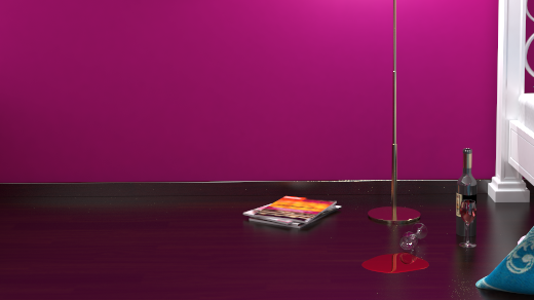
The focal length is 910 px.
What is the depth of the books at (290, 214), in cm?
353.3
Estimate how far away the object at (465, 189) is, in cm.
321.9
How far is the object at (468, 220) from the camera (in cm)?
310.1
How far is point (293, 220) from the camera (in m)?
3.528
